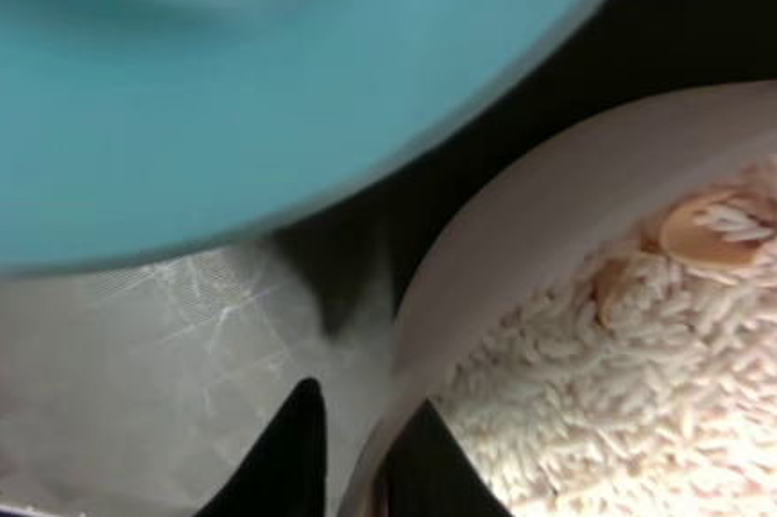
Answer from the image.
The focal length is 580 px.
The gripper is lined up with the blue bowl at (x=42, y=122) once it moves 34 millimetres to the left and 54 millimetres up.
